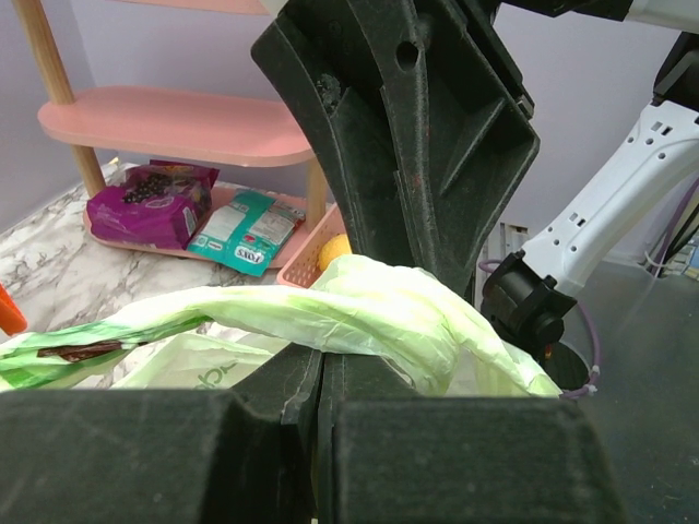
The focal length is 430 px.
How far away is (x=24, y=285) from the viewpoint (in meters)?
0.589

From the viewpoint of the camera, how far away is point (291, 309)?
96 millimetres

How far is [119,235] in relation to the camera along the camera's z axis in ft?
1.975

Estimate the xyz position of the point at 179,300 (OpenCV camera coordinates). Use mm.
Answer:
(-39, 8, 97)

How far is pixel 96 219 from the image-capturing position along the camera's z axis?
0.593 m

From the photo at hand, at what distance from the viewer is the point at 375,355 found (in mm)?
102

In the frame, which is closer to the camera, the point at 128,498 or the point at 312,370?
the point at 128,498

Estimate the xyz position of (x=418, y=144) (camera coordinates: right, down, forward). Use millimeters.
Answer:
(21, -39, 135)

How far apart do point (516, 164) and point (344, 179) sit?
0.065 meters

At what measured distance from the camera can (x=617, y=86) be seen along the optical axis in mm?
616

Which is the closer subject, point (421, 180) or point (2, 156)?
point (421, 180)

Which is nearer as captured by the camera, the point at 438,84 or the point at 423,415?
the point at 423,415

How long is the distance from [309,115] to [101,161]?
79.4 cm

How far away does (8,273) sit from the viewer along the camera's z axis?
23.83 inches

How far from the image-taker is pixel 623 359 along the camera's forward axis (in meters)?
0.564

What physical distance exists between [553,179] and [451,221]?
0.663 metres

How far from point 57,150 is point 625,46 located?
0.915 meters

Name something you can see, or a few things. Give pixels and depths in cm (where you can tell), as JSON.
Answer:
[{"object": "yellow lemon", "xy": [333, 249]}, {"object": "bag", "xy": [372, 311], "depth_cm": 9.8}]
